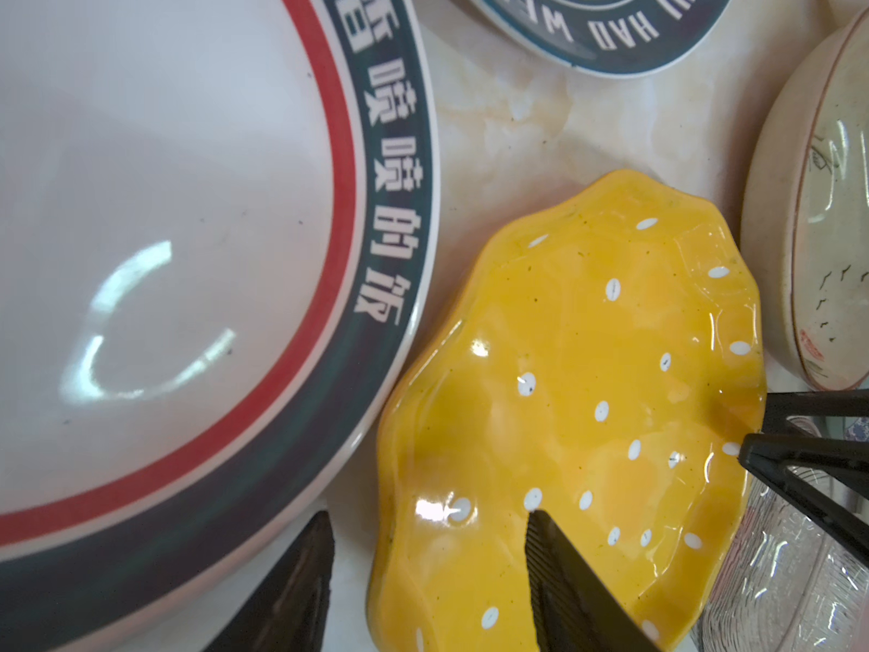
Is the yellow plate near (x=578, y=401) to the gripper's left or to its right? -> right
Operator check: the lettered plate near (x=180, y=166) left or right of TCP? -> left
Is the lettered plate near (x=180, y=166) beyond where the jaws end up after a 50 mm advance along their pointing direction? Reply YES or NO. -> NO
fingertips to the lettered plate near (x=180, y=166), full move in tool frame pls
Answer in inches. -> left: 2.2; up: 3.1; forward: 1.0
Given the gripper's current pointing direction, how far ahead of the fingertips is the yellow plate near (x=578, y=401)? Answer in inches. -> 1.9
